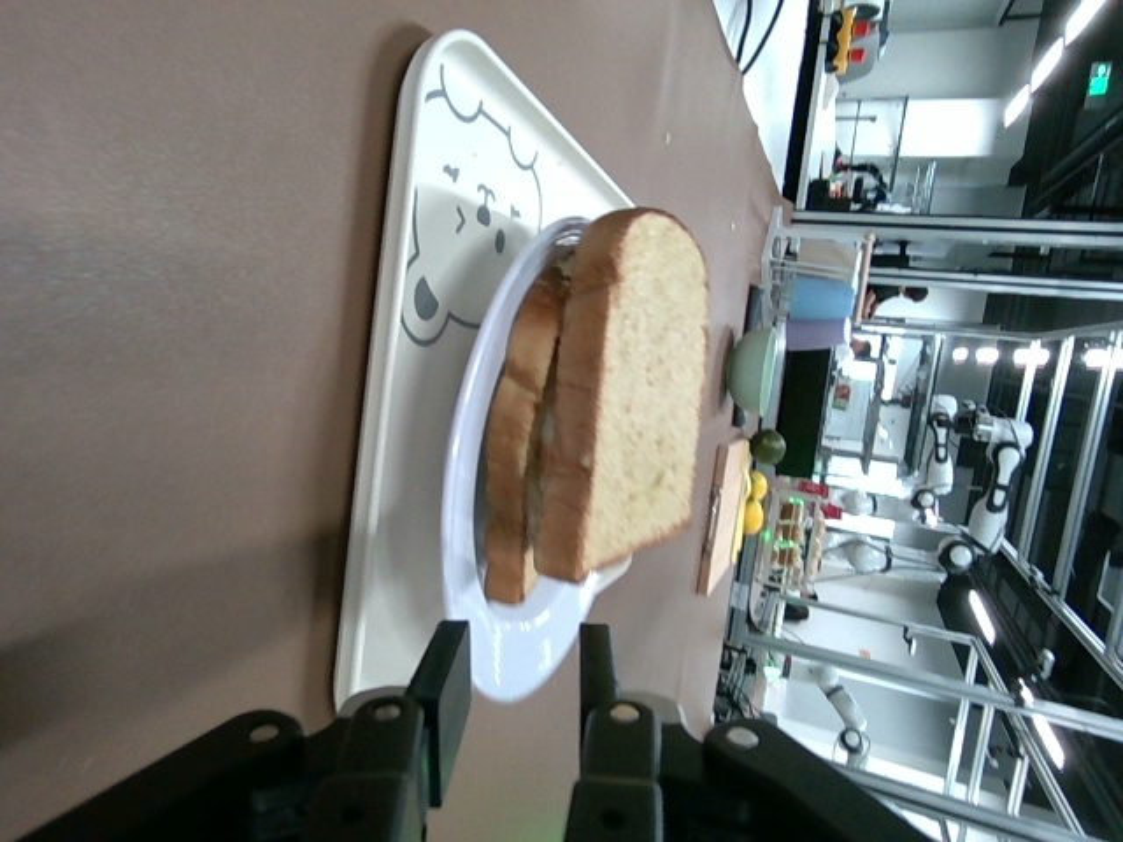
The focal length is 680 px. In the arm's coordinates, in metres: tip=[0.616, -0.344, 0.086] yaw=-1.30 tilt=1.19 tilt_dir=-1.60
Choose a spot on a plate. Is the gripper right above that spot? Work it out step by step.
Plate: at (520, 641)
Where the gripper would land: (241, 603)
Error right in the picture ≈ 0.112 m
Error up in the picture ≈ -0.087 m
Picture right, in the arm's axes = (cos(yaw), sin(yaw)) = (cos(-1.30), sin(-1.30)) = (0.267, -0.964)
Picture up, in the arm's axes = (-sin(yaw), cos(yaw)) = (0.964, 0.267)
Move = error right * picture right + error up * picture up = 0.112 * (0.267, -0.964) + (-0.087) * (0.964, 0.267) = (-0.054, -0.131) m
New position = tip + move = (0.616, -0.344) + (-0.054, -0.131) = (0.562, -0.475) m
Length of the move = sqrt((-0.054)^2 + (-0.131)^2) = 0.142 m
Lined up (within 0.02 m)? 0.142 >= 0.02, so no
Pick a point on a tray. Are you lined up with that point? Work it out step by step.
Tray: at (485, 167)
Where the gripper would land: (241, 603)
Error right in the picture ≈ 0.150 m
Error up in the picture ≈ 0.117 m
Picture right, in the arm's axes = (cos(yaw), sin(yaw)) = (cos(-1.30), sin(-1.30)) = (0.267, -0.964)
Picture up, in the arm's axes = (-sin(yaw), cos(yaw)) = (0.964, 0.267)
Move = error right * picture right + error up * picture up = 0.150 * (0.267, -0.964) + 0.117 * (0.964, 0.267) = (0.153, -0.113) m
New position = tip + move = (0.616, -0.344) + (0.153, -0.113) = (0.769, -0.457) m
Length of the move = sqrt(0.153^2 + (-0.113)^2) = 0.190 m
Lined up (within 0.02 m)? 0.190 >= 0.02, so no
